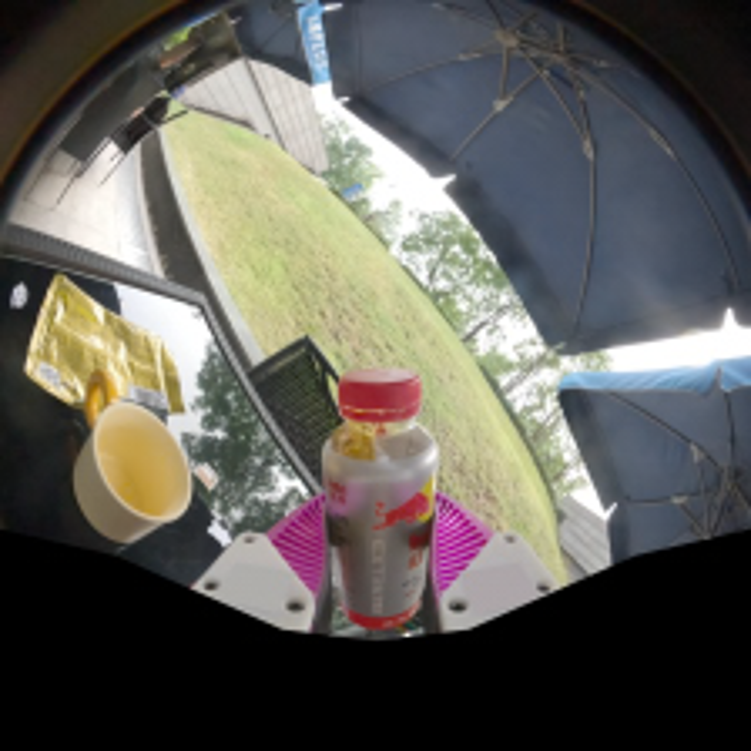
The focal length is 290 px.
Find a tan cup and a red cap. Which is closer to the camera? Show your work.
Tan cup: pixel (135, 464), depth ≈ 16.8 cm
Red cap: pixel (380, 393), depth ≈ 10.9 cm
Depths: 10.9 < 16.8
Closer: red cap
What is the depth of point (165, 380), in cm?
31.6
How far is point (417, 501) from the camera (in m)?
0.108
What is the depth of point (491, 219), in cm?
147.1
